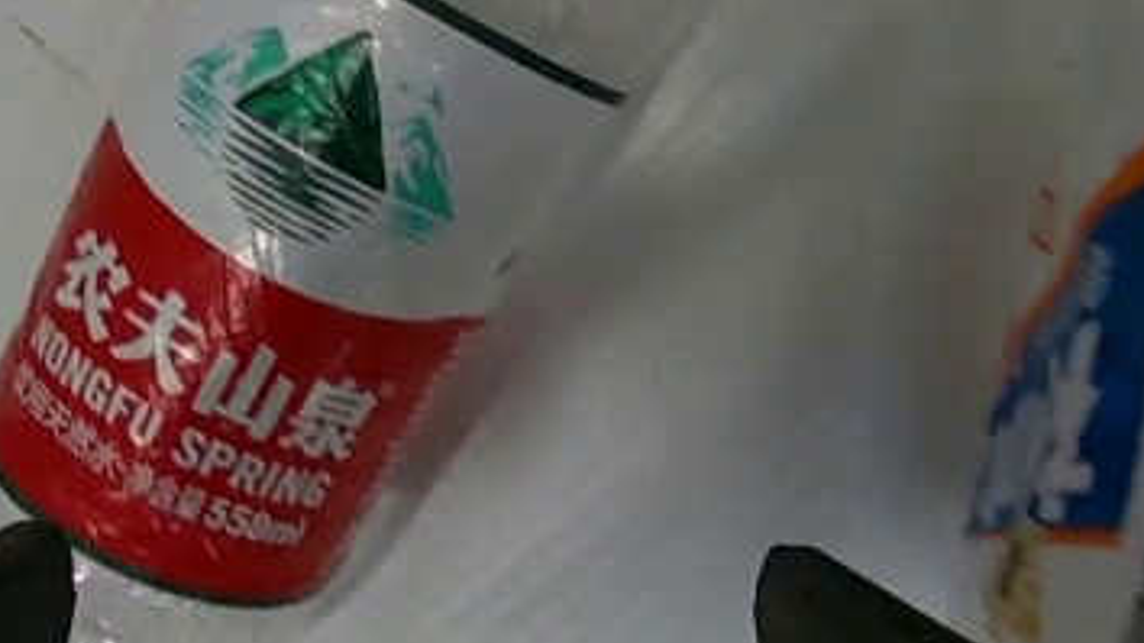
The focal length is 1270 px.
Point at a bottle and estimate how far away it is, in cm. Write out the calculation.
Position in the image: (418, 14)
Edge pixels: (144, 31), (534, 235)
Apparent span = sqrt((534 - 144)**2 + (235 - 31)**2) = 440 px
Actual span ~ 5.8 cm
Distance from the camera = focal length * actual span / apparent span = 1270 * 5.8 / 440 = 16.7 cm
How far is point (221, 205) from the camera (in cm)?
16.2
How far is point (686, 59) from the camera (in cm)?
20.1
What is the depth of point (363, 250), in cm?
16.3
